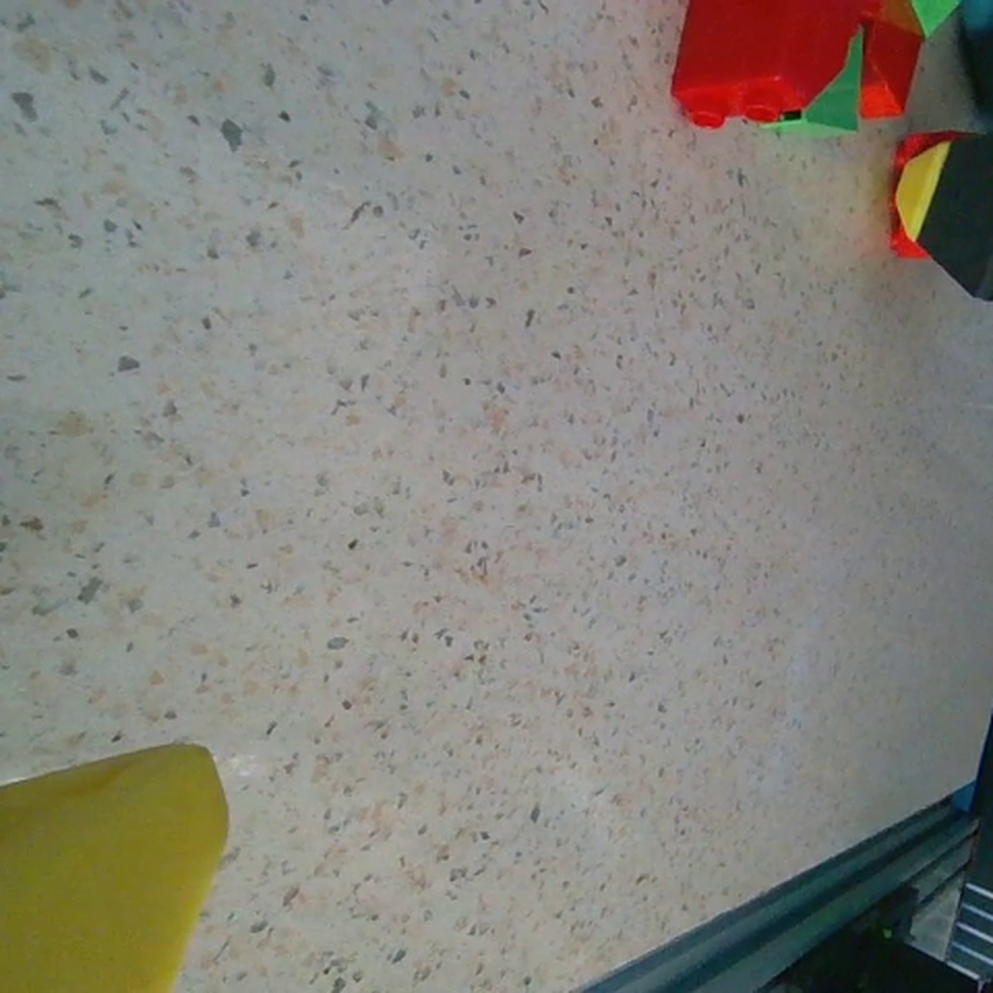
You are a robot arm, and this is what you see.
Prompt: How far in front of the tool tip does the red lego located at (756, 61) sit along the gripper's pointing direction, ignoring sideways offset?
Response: 6.0 inches.

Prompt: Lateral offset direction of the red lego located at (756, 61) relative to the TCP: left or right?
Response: Right.

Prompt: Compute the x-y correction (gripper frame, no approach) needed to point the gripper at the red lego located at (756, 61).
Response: Right by 1.3 inches, up by 3.1 inches.

